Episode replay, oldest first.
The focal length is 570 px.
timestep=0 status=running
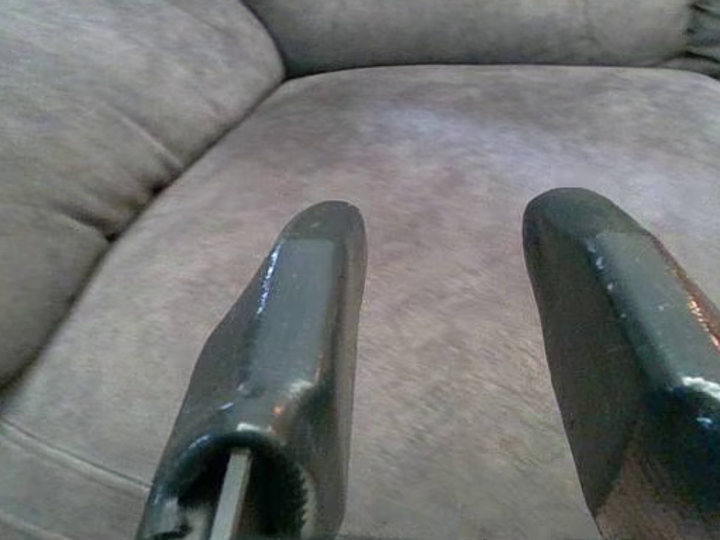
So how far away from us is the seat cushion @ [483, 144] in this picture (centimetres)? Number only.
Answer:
39.3
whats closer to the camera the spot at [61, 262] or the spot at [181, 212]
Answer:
spot at [61, 262]
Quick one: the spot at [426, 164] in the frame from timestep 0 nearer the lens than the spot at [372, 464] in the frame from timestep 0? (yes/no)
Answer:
no
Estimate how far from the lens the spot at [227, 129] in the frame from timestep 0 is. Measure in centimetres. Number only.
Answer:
50.1
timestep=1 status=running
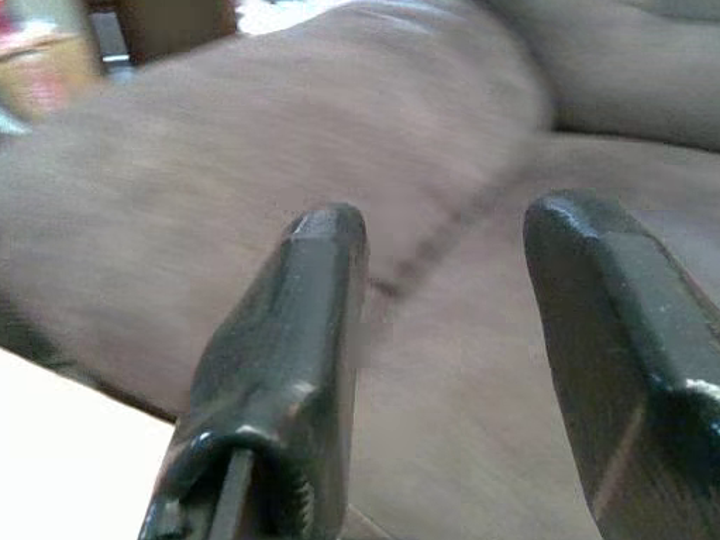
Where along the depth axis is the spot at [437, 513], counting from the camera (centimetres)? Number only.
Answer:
33.6
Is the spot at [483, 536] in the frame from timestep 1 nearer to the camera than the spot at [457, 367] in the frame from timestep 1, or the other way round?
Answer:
spot at [483, 536] in the frame from timestep 1
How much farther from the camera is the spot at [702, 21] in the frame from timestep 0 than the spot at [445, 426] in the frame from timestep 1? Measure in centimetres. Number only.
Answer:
23.4
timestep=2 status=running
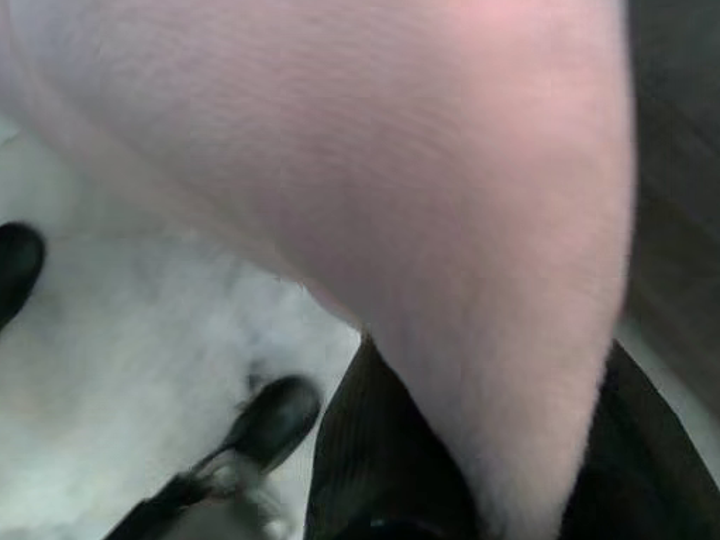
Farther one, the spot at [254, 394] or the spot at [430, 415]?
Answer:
spot at [254, 394]
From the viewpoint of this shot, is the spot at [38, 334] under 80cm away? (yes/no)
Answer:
yes
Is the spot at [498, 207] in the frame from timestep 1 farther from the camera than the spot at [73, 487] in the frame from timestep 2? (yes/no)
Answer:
no
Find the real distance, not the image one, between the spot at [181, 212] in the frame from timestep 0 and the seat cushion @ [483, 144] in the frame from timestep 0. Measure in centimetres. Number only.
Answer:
21.1
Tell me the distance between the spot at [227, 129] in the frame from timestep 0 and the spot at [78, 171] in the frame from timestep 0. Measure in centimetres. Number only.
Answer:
18.1
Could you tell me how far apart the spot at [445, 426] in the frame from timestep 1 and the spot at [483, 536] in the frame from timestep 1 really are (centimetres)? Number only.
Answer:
6.4
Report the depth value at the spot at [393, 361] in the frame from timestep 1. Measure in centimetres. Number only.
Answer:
38.9
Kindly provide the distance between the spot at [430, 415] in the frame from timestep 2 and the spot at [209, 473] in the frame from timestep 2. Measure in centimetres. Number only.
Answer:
30.9
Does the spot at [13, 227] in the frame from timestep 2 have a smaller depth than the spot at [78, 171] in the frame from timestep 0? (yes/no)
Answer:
no
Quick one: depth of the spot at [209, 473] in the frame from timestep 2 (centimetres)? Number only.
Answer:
33.7
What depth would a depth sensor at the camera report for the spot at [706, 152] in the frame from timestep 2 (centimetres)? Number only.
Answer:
32.9
